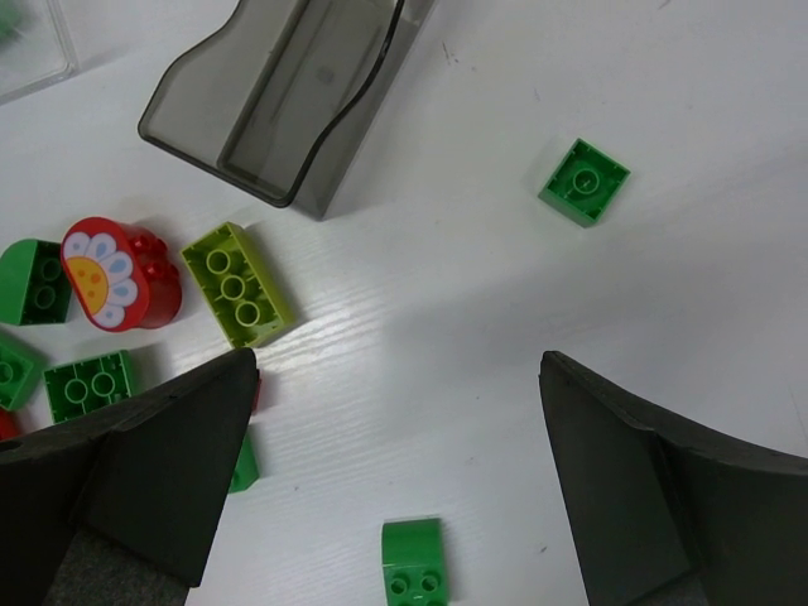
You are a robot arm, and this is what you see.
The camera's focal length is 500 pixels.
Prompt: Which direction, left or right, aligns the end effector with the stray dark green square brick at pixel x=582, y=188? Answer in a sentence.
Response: To center on the stray dark green square brick at pixel x=582, y=188, the arm must translate right.

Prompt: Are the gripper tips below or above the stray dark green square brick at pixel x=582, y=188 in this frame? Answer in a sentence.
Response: The gripper tips appear below the stray dark green square brick at pixel x=582, y=188 in the frame.

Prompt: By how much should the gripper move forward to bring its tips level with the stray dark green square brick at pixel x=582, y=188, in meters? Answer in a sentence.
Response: Moving straight along its axis, the tool tip reaches the level of the stray dark green square brick at pixel x=582, y=188 after 0.130 m.

